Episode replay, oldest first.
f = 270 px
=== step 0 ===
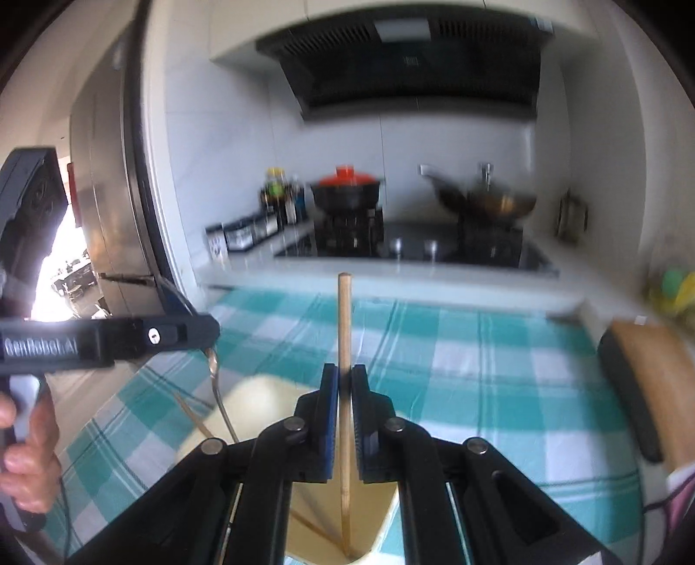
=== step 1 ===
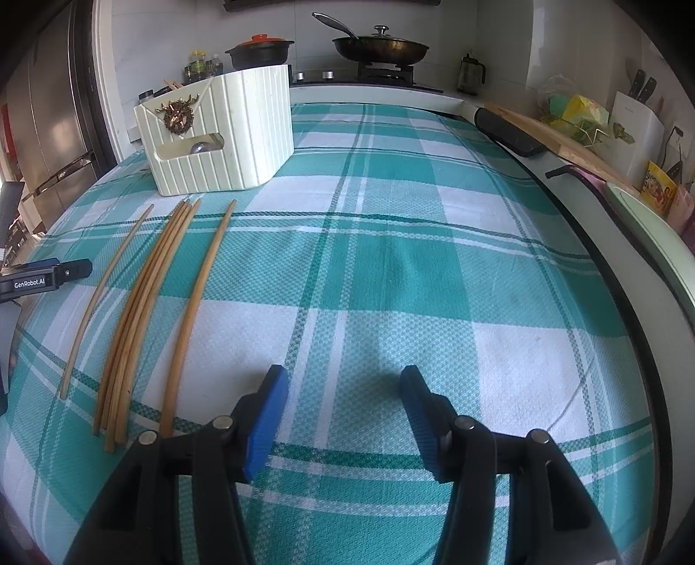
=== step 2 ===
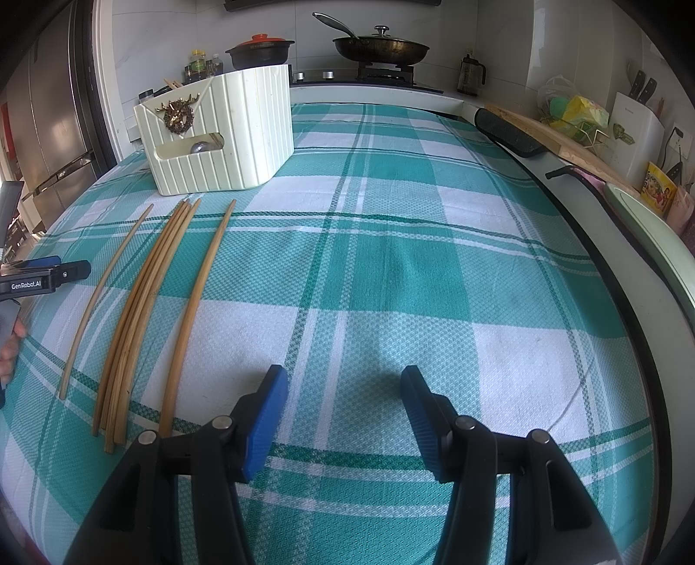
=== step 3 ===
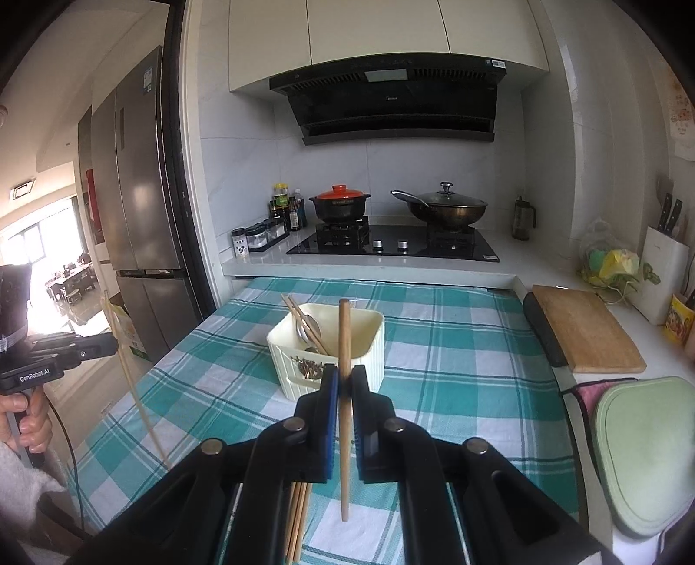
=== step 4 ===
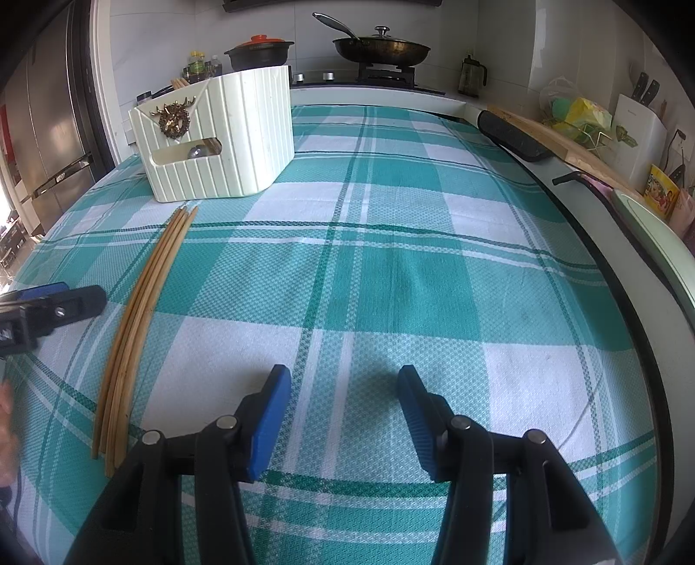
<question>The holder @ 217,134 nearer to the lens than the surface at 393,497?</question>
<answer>no</answer>
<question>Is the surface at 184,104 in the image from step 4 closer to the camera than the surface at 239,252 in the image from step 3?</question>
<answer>yes</answer>
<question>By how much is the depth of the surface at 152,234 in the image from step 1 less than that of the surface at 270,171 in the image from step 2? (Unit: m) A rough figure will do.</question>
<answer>0.05 m</answer>
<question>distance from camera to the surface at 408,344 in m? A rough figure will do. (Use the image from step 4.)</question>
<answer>0.14 m</answer>
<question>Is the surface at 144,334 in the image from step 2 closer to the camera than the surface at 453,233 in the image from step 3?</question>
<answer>yes</answer>
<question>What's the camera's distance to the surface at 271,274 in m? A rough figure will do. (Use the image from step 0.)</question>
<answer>0.65 m</answer>
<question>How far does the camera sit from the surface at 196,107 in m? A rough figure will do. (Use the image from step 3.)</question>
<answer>0.67 m</answer>
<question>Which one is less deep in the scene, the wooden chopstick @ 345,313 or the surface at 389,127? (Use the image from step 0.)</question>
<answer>the wooden chopstick @ 345,313</answer>
